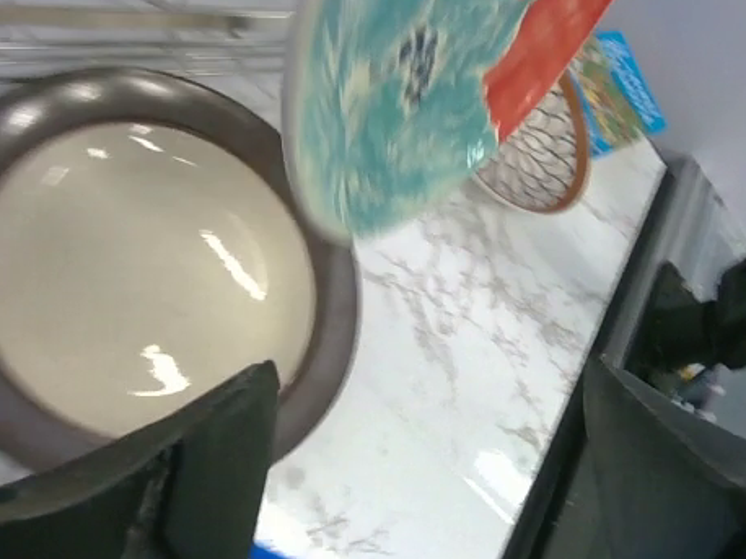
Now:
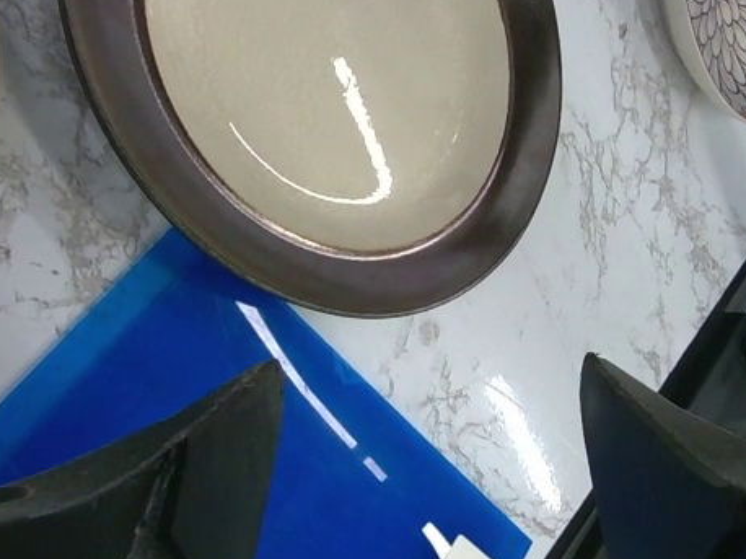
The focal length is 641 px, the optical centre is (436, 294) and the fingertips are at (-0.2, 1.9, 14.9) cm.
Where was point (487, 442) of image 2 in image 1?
[376, 553]
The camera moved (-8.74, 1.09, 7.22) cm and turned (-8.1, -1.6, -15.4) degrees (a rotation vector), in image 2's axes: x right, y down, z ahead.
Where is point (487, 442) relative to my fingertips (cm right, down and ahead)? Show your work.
Match in image 1: (376, 553)
Lens distortion: small
Without the rotation = (376, 553) rotated by (8.1, 1.6, 15.4) degrees = (344, 432)
Disparity in x = 344 − 487 = -143 px
Pixels from centre = 344 − 436 = -92 px
Depth = (focal length × move right − pixels from centre × move ahead) / disparity = (641 × (-8.74) − (-92) × 7.22) / (-143) = (-5602.34 − (-664.24)) / (-143) = -4938.1 / (-143) = 34.5 cm
Right of the camera = (x − centre x) × depth / focal length = (487 − 436) × 34.5 / 641 = 2.7 cm
Down from the camera = (y − centre y) × depth / focal length = (442 − 294) × 34.5 / 641 = 8.0 cm
Offset = (right, down, depth) − fingertips = (2.7, 8.0, 34.5) − (-0.2, 1.9, 14.9) = (2.9, 6.1, 19.6) cm
Would closing now pinch that exact spot? no
